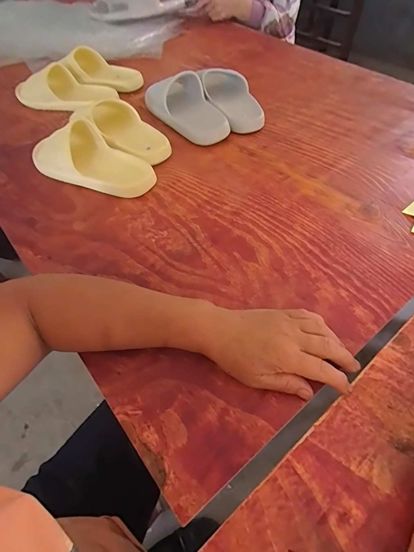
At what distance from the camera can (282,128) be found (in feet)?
2.19

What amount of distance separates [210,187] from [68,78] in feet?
1.63

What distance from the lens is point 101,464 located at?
0.49 metres

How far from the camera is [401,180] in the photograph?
1.795ft

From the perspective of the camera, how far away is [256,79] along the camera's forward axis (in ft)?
2.61

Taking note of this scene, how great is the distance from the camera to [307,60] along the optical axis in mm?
899

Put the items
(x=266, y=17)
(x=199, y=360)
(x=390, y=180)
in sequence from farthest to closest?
(x=266, y=17) → (x=390, y=180) → (x=199, y=360)

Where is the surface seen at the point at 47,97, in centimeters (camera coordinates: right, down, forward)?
(-36.7, -41.1, 73.7)

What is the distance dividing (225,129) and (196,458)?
552 mm

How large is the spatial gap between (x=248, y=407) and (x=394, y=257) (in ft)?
0.95

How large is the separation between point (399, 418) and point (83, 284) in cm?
34.9

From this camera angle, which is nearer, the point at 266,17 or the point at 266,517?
the point at 266,517

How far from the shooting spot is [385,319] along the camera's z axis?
1.245 feet

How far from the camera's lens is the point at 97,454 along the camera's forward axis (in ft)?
1.64

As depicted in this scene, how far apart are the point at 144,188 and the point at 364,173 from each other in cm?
38.1

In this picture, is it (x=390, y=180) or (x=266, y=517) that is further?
(x=390, y=180)

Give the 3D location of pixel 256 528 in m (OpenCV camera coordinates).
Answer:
(0.042, 0.211, 0.265)

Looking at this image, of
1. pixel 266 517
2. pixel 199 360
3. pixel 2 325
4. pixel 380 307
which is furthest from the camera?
pixel 380 307

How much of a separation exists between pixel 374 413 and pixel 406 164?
46.6 cm

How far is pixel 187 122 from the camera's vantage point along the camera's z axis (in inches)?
24.99

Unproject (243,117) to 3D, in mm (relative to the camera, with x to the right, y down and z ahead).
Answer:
(75, -323, 653)

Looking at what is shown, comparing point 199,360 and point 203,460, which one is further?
point 199,360

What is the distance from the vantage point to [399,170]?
56.6cm
